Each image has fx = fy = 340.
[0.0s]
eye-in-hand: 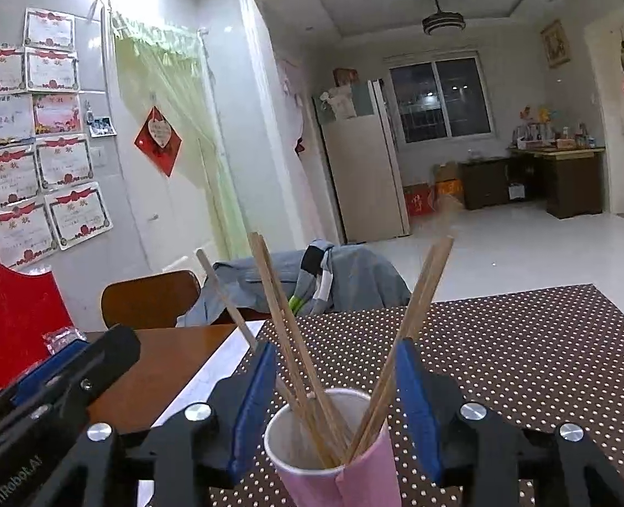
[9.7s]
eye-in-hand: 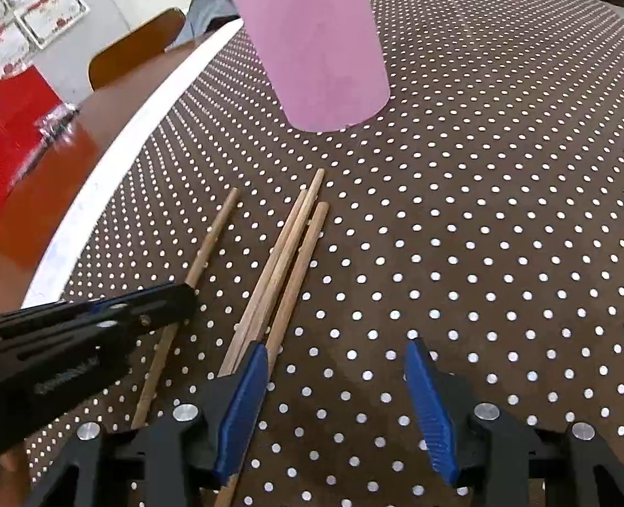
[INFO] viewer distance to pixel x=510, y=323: 12 centimeters
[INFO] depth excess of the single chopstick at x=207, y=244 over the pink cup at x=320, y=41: 3 centimeters
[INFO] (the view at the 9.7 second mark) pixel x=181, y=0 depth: 145 centimeters
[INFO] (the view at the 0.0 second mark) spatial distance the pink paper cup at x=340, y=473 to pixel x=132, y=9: 209 centimeters
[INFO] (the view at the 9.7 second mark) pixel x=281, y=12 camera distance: 15 centimeters
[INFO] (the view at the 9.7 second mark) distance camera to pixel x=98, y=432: 6 centimeters
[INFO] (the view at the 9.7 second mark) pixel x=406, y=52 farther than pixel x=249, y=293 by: 10 centimeters
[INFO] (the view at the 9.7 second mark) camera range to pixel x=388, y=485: 10 centimeters
